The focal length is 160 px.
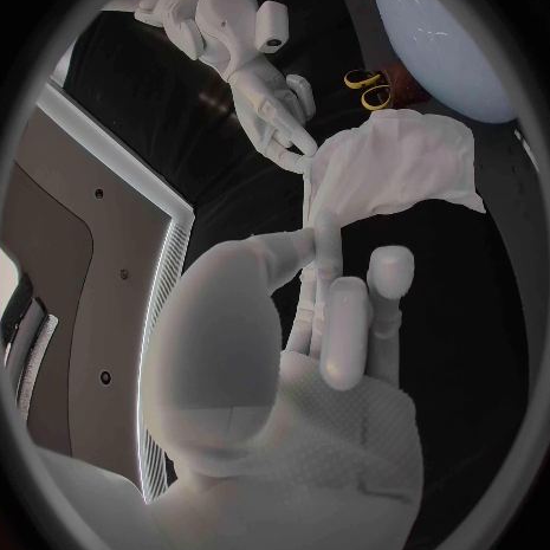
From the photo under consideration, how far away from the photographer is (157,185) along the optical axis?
3.772 feet

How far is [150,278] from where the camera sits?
1028 millimetres

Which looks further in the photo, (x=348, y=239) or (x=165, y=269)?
(x=165, y=269)

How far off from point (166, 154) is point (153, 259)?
72.8 centimetres

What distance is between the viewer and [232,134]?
1.00 metres

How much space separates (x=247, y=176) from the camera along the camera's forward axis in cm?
109.9

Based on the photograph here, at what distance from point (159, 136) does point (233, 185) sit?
0.73 m

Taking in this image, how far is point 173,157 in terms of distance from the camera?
1.08 m

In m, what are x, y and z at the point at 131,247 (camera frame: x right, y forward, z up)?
(-1.073, 0.916, 0.170)

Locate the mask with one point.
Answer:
(393, 166)

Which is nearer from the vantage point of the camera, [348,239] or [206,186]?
[348,239]

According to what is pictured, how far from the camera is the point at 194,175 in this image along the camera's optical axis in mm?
1228

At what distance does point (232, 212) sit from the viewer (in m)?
1.08

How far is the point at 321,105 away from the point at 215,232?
102.1cm

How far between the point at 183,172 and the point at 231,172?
1.508 feet

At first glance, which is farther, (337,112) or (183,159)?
(183,159)

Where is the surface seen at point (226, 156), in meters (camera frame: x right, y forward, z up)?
(-0.388, 1.125, 0.761)

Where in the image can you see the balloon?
[452,55]

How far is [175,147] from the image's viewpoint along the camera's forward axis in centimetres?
100.9
